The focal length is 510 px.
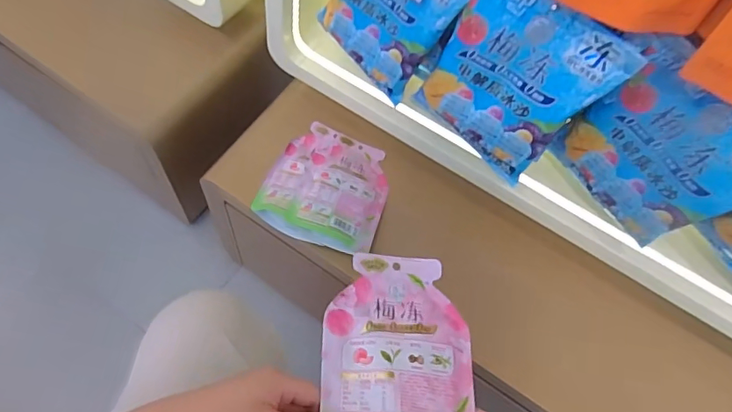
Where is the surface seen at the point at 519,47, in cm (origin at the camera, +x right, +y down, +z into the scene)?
(15.3, -16.1, 52.4)

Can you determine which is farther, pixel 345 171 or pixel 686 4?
pixel 345 171

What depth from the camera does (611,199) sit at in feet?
1.98

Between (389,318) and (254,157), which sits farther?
(254,157)

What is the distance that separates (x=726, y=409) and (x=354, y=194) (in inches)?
24.48

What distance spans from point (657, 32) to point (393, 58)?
0.892 ft

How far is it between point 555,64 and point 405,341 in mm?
309

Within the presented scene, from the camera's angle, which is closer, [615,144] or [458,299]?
[615,144]

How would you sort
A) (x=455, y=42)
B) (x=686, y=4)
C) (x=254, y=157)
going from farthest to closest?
1. (x=254, y=157)
2. (x=455, y=42)
3. (x=686, y=4)

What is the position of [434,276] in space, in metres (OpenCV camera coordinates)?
(0.062, 0.065, 0.485)

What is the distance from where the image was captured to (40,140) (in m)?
1.53

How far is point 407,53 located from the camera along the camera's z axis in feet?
1.97

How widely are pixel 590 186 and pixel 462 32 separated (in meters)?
0.24

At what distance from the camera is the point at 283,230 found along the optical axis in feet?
2.38

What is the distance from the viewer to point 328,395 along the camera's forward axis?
0.42 meters

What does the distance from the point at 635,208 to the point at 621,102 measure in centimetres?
12.3

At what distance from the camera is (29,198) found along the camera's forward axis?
4.925 feet

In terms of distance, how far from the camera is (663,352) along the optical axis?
0.82 metres

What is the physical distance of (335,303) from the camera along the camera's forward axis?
457mm

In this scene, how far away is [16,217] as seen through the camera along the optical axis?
148.8 cm

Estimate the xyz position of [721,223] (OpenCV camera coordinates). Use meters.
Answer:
(0.384, 0.018, 0.586)

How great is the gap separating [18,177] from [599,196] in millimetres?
1609

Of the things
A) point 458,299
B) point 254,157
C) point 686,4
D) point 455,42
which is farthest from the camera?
point 458,299
